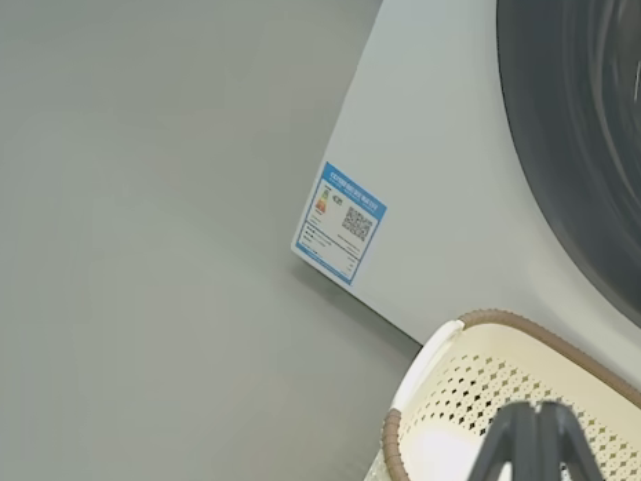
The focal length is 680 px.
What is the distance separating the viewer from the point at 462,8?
1.637 feet

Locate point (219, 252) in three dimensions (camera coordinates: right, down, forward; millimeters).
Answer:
(-95, 15, 730)

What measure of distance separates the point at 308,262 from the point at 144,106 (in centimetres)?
26.2

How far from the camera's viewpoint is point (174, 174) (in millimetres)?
791

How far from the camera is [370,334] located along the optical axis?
0.70 meters

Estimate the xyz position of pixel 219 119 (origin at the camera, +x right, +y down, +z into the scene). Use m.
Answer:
(-0.110, -0.140, 0.884)

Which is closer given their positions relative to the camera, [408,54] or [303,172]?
[408,54]

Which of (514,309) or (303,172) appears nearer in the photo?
(514,309)

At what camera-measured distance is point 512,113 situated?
473 millimetres

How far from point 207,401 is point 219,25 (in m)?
0.60

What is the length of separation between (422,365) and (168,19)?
2.267 feet

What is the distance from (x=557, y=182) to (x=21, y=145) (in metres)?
0.53

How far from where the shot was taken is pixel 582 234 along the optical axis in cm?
47.4

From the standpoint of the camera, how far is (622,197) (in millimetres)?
453

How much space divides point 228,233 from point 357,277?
0.488 feet

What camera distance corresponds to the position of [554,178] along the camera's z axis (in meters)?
0.47

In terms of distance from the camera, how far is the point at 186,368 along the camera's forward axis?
2.042ft

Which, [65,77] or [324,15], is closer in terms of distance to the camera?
[65,77]

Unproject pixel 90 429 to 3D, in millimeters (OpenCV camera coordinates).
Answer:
(-169, 145, 564)

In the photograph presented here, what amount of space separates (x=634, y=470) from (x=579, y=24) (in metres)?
0.40

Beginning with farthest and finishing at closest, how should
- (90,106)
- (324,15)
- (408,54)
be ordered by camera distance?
1. (324,15)
2. (90,106)
3. (408,54)

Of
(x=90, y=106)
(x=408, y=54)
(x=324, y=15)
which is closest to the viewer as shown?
(x=408, y=54)

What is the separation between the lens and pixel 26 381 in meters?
0.58
